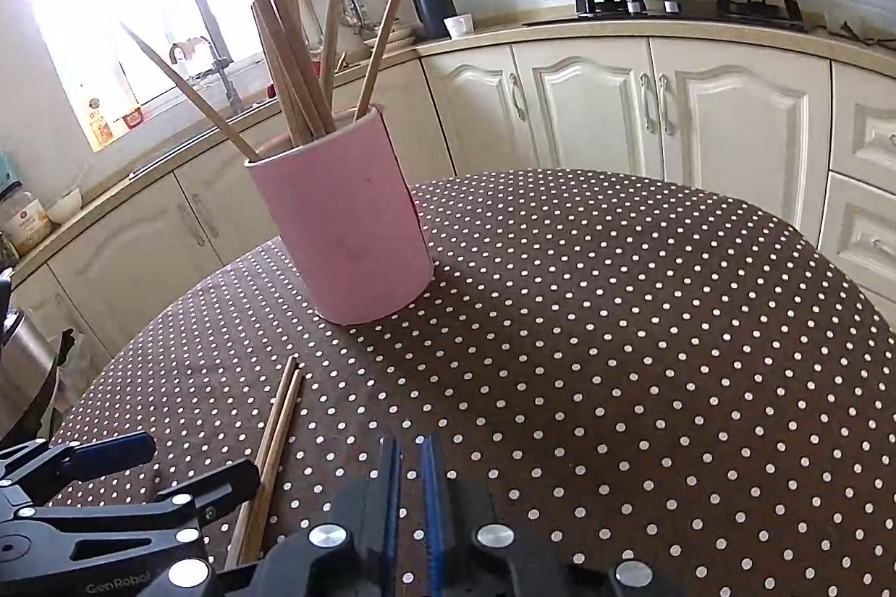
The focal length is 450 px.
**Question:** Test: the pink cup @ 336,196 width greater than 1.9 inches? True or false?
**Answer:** True

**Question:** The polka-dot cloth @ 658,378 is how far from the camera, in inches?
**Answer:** About 6.4 inches

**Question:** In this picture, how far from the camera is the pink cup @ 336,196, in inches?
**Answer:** About 8.4 inches

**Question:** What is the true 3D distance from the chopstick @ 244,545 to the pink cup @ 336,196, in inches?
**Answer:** About 6.6 inches

